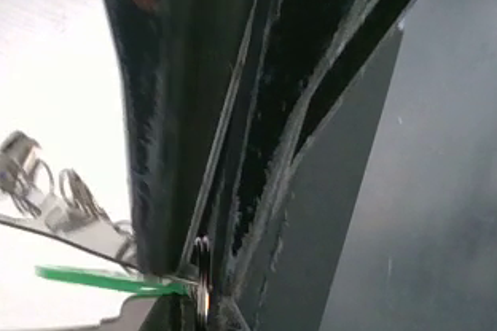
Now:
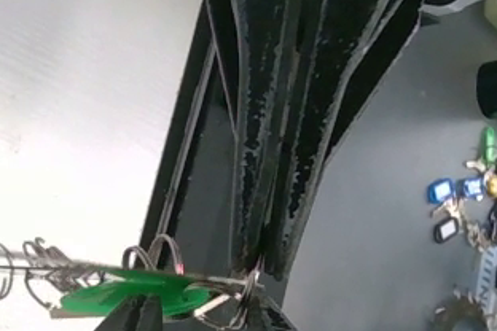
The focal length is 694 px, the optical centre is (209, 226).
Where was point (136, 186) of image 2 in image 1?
hidden
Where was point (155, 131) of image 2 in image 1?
hidden
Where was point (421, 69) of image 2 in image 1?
out of view
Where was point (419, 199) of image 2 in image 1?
out of view
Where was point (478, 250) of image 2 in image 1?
out of view
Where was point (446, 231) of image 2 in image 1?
out of view
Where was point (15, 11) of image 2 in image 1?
out of view
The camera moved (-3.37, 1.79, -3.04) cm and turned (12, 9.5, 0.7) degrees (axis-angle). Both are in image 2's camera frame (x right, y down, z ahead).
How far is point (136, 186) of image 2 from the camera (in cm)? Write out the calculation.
Same point in image 1: hidden, so can't triangulate
Depth by eye ≈ 48.4 cm
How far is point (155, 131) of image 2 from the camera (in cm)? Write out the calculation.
Same point in image 1: hidden, so can't triangulate
Depth by eye ≈ 49.6 cm
